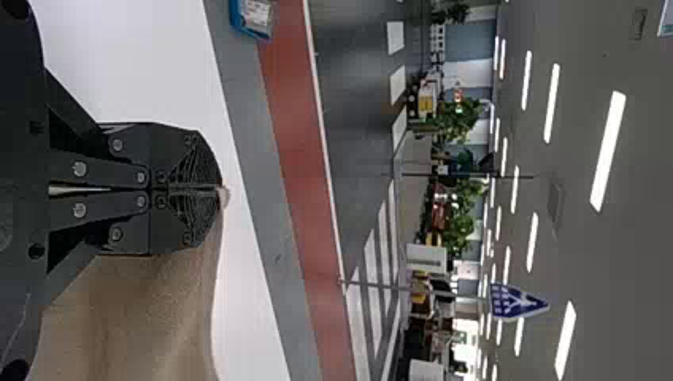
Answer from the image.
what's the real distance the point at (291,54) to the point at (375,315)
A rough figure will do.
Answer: They're about 4.4 meters apart.
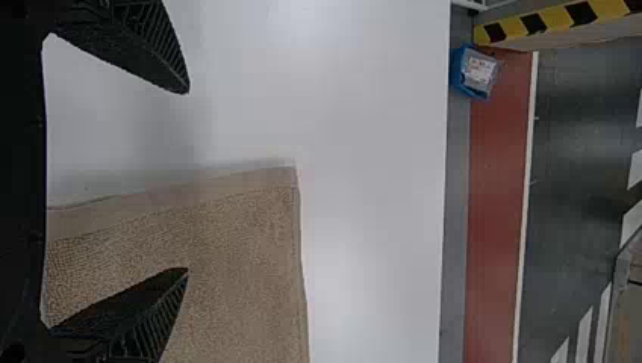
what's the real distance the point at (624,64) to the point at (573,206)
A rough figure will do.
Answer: They're about 2.2 meters apart.
